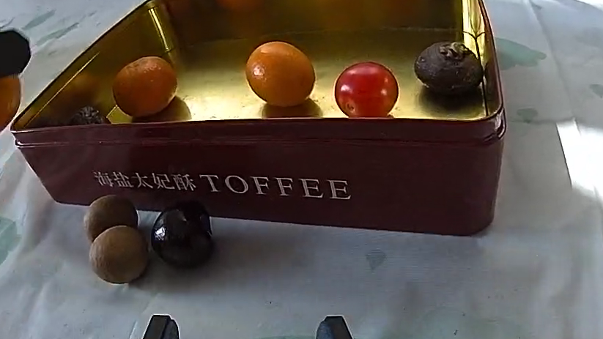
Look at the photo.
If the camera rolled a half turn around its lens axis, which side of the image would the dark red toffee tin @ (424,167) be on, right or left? Left
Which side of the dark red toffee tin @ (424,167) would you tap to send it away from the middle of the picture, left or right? Left
